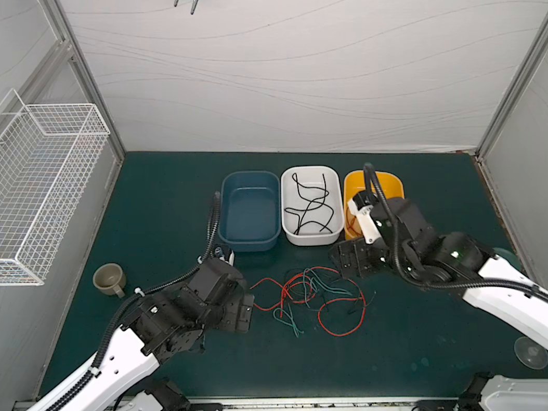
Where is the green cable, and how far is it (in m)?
(286, 318), 0.885 m
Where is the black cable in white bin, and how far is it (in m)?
(320, 202), 1.094 m
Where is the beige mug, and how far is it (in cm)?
(108, 278), 93.0 cm
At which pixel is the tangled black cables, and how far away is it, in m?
(280, 339), 0.862 m
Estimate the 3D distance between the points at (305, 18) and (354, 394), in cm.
85.1
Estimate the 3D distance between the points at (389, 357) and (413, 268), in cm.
38.4
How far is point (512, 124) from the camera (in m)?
1.129
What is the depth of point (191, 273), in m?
0.579
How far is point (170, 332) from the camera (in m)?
0.495
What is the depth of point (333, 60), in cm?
100.6
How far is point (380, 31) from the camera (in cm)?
95.5
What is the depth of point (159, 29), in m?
0.941
